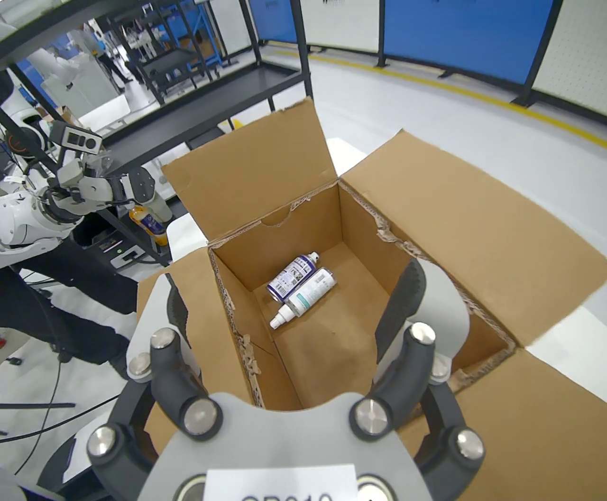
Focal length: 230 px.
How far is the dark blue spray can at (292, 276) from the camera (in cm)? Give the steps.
Real size ≈ 11.5 cm
Endpoints: (272, 296), (316, 253)
Size in the image = √((316 - 272)² + (296 - 253)²) = 62 px
Distance from the camera = focal length × real size / size in the image = 230 × 11.5 / 62 = 42.7 cm
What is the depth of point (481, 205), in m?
0.25
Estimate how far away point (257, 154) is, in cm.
32.2
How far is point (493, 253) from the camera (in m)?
0.23
